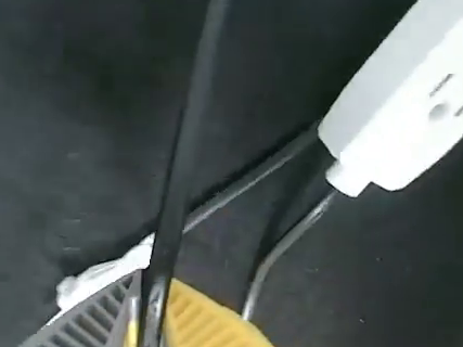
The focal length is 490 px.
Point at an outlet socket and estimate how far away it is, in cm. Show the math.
Location: (428, 103)
Edges: (374, 53), (459, 141)
Apparent size = sqrt((459 - 374)^2 + (141 - 53)^2) = 122 px
Physical size ≈ 3.3 cm
Depth = focal length * physical size / apparent size = 490 * 3.3 / 122 = 13.3 cm
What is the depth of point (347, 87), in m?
0.138
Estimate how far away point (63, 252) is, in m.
0.163
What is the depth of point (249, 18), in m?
0.130
